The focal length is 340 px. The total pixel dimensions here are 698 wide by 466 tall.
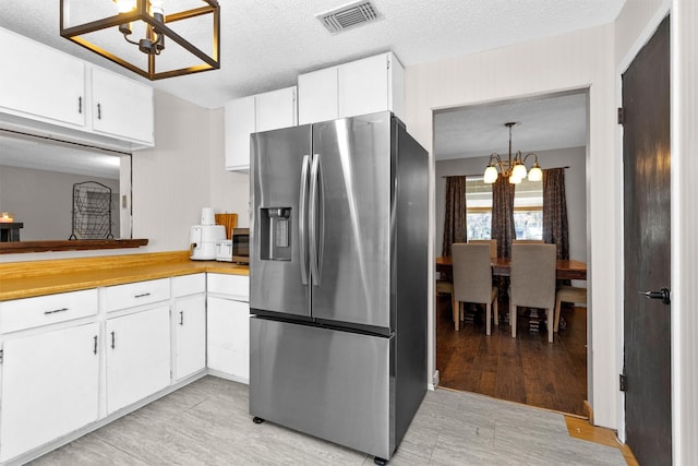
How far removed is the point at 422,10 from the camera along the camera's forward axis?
196cm

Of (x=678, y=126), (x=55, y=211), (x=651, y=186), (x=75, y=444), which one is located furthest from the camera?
(x=55, y=211)

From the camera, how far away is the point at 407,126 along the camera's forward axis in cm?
262

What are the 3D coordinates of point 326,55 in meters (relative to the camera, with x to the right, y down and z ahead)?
(-0.16, -1.29, 2.47)

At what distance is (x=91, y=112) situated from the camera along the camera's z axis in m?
2.31

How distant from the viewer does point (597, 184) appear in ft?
6.87

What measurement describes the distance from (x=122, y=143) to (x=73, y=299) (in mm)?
1397

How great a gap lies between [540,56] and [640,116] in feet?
2.73

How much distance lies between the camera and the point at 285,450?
6.18ft

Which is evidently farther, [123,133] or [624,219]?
[123,133]

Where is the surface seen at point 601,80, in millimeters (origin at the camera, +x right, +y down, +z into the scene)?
(1541, -932, 2090)

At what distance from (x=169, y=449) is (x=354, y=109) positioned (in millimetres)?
2380

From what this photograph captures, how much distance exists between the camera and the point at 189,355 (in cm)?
257

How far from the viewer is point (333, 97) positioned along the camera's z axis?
255 cm

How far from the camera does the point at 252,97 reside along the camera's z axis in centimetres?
303

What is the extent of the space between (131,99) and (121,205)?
0.84m

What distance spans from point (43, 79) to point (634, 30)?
10.9 ft

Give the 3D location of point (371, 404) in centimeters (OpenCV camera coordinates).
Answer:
(12, 88, 177)

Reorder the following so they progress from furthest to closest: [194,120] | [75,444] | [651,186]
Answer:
1. [194,120]
2. [75,444]
3. [651,186]

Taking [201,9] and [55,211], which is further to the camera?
[55,211]

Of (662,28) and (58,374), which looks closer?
(662,28)

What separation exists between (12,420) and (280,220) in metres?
1.61

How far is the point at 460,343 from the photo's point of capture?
3.63m
